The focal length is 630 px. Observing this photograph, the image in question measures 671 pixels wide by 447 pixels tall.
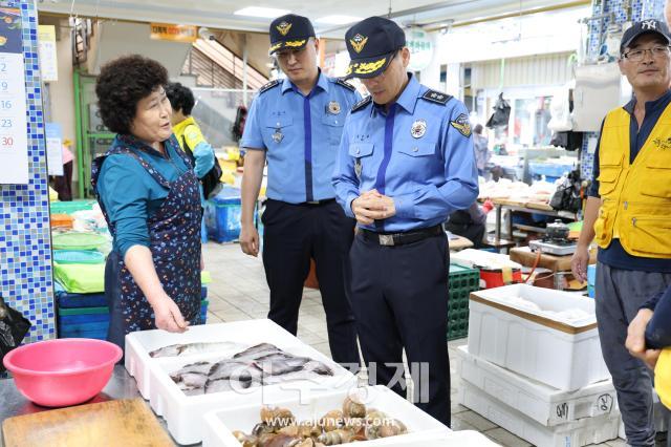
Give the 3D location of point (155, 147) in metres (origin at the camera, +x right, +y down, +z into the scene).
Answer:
(-0.64, -0.27, 2.23)

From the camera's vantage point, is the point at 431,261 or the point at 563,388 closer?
the point at 431,261

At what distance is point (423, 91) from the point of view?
2.52 m

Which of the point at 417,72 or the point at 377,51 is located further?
the point at 417,72

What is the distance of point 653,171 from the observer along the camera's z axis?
2.44 metres

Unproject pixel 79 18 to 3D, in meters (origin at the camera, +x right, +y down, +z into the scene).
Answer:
(-3.85, -3.08, 9.46)

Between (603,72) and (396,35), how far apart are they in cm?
351

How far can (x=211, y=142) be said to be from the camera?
11.6 m

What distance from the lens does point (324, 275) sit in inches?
125

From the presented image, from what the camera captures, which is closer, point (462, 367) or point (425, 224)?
point (425, 224)

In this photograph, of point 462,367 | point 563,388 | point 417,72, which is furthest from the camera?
point 417,72

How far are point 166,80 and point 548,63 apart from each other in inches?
445

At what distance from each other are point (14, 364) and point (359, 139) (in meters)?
1.52

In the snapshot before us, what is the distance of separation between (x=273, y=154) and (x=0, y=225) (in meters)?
1.29

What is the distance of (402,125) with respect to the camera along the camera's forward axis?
2.49 m

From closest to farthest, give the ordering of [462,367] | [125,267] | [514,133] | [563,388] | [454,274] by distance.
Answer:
[125,267] → [563,388] → [462,367] → [454,274] → [514,133]

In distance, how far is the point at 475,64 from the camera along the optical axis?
44.8ft

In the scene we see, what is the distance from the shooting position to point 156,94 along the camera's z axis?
2.17m

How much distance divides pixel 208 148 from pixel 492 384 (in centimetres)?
260

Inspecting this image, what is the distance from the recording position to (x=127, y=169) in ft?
6.66

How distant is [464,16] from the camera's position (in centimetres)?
905

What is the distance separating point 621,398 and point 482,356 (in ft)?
2.72

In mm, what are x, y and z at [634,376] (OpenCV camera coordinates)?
(1245, 634, 2621)
